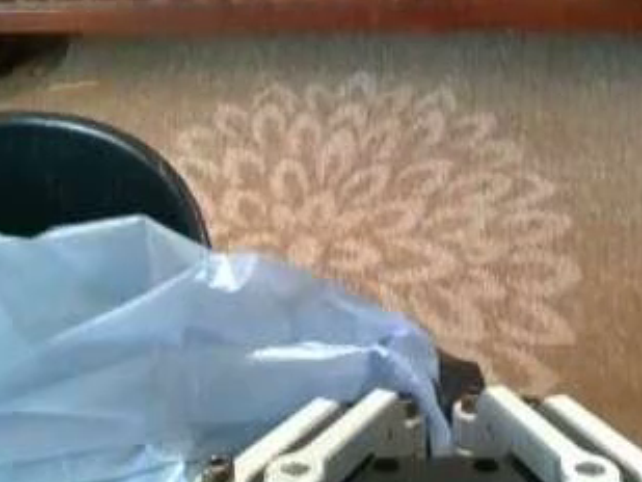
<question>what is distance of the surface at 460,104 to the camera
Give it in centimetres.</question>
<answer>67.7</answer>
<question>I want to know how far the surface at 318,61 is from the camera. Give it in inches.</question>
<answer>30.5</answer>
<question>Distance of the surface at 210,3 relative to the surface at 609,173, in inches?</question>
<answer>15.5</answer>
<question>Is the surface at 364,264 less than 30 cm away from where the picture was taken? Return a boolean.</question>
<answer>false</answer>
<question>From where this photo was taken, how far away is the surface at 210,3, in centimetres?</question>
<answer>66.0</answer>
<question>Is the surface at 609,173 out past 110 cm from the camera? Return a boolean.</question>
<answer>false</answer>
